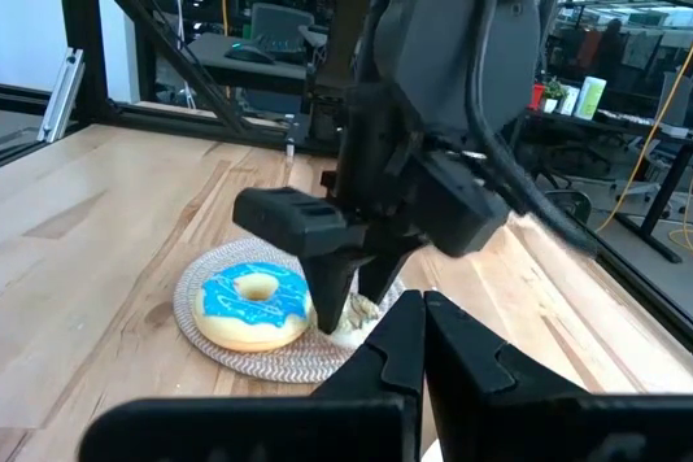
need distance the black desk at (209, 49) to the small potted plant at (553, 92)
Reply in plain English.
The real-world distance between the black desk at (209, 49) and the small potted plant at (553, 92) is approximately 179.2 cm.
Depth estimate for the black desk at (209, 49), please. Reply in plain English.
From the lens, the black desk at (209, 49) is about 117.3 cm away.
